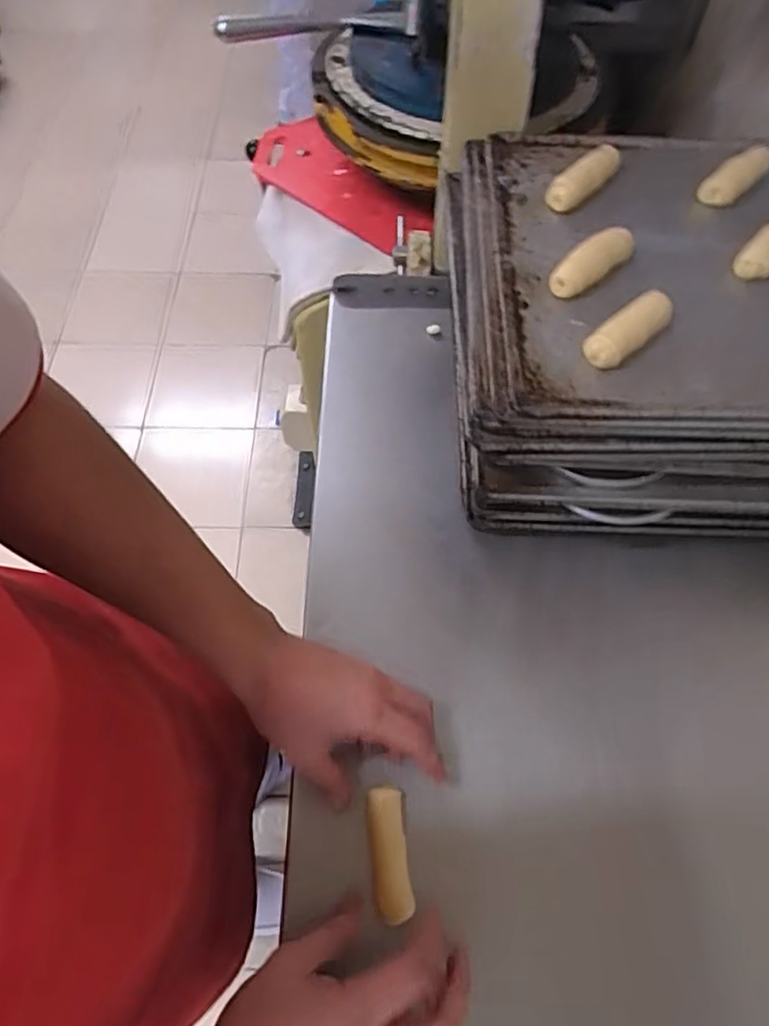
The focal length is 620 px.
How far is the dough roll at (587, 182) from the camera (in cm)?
55.6
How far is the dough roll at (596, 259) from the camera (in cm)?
50.5
